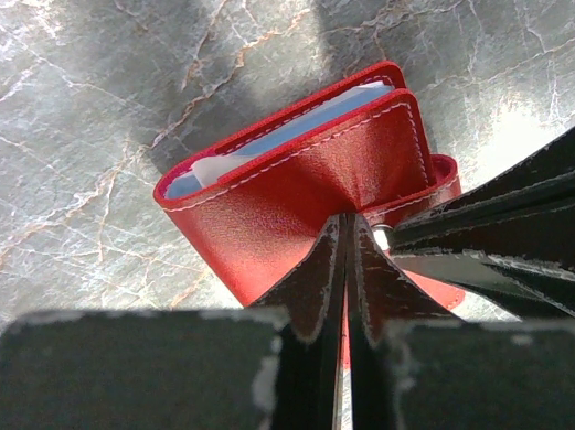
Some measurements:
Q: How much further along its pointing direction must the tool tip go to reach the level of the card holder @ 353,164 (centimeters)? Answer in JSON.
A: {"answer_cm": 0.7}
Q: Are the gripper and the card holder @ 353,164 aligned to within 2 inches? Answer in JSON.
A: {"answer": true}
